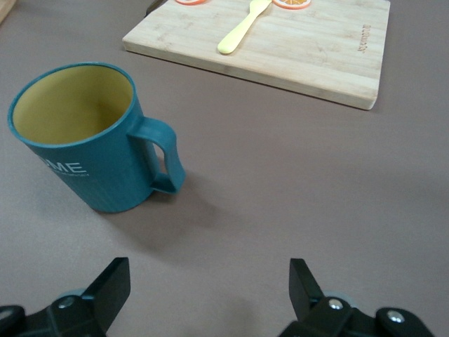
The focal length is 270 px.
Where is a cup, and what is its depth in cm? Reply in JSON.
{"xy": [91, 140], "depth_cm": 16.1}
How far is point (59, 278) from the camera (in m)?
0.208
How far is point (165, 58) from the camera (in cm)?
35.9
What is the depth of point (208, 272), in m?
0.210
